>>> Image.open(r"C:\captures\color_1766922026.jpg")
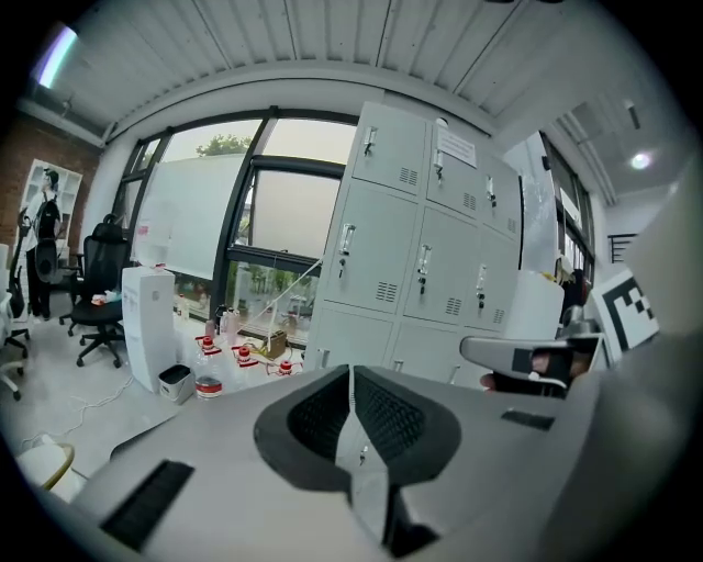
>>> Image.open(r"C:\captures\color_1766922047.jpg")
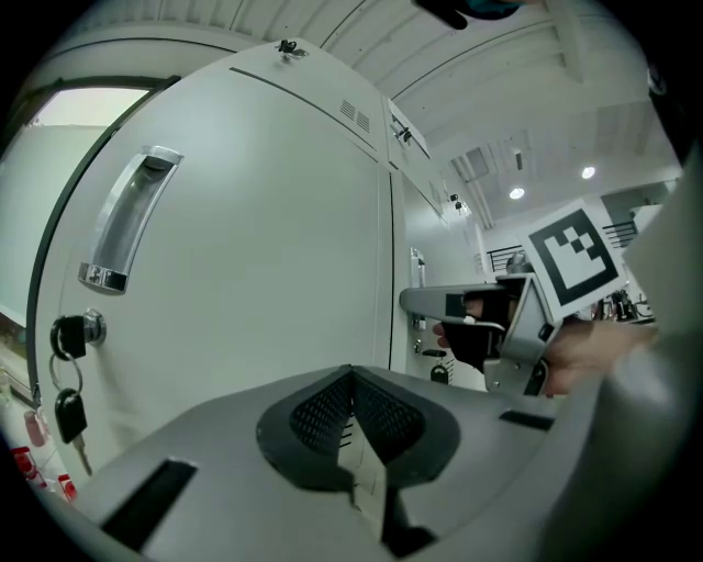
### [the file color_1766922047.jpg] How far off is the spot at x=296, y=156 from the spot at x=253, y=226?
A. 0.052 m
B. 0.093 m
B

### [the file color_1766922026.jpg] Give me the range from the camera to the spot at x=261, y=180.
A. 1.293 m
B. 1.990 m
A

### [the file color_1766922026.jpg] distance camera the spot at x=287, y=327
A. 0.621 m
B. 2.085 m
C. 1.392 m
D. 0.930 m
C

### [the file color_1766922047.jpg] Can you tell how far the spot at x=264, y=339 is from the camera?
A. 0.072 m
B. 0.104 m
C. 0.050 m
B

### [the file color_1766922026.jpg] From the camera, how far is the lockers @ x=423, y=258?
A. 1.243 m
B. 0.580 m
B

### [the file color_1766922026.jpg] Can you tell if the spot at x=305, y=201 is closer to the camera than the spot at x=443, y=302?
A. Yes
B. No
B

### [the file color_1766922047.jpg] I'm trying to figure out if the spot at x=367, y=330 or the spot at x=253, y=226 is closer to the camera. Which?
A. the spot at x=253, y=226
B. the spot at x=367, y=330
A

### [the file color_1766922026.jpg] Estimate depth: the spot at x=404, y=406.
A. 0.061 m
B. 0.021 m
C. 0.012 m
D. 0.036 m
A

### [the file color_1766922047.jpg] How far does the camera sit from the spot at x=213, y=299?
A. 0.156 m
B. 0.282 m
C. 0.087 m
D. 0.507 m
C

